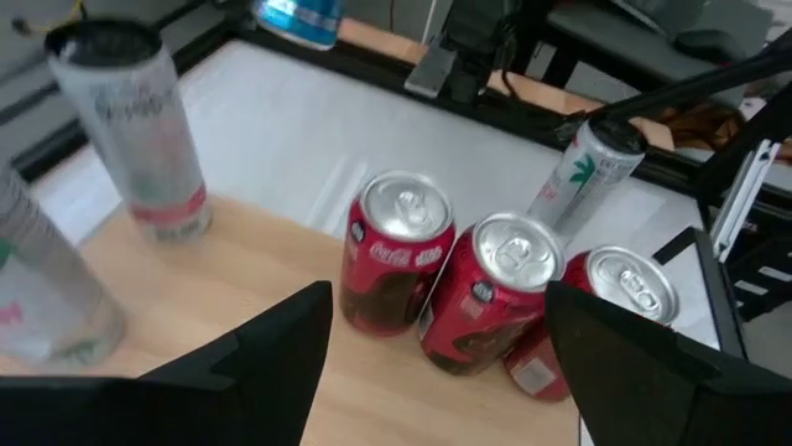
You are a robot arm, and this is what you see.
Need to know: does aligning with the red cans at (477, 291) require a leftward move of the jaws?
(A) Yes
(B) No
(B) No

How far is the red cans at (477, 291) from where the picture was taken?
(A) 0.137 metres
(B) 0.215 metres
(C) 0.338 metres
(B) 0.215 metres

